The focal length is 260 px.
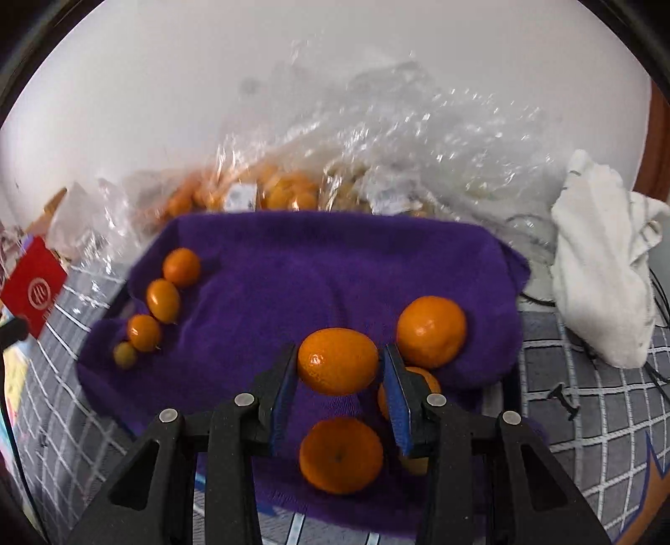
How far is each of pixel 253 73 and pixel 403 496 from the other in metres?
0.45

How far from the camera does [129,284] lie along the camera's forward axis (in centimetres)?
19.4

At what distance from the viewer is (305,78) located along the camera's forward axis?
242 mm

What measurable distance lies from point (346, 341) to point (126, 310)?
23.0cm

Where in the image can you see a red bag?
[33, 289]

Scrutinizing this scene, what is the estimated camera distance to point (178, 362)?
16.7 centimetres

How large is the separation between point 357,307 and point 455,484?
5.84 inches

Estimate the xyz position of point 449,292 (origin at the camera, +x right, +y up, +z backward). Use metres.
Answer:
(0.081, -0.006, -0.180)

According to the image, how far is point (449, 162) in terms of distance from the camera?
24.3 centimetres

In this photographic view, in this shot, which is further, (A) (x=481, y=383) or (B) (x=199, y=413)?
(A) (x=481, y=383)

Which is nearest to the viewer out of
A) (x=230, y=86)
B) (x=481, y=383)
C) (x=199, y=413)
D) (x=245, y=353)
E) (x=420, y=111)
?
(x=199, y=413)

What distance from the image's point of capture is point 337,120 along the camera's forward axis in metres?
0.27

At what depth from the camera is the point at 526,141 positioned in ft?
0.65

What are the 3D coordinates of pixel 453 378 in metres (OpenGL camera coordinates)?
(0.068, -0.055, -0.136)

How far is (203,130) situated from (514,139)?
0.44 metres

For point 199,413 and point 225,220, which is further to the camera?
point 225,220

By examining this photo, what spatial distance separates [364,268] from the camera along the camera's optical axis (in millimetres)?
210

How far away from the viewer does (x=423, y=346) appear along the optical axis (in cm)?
13.1
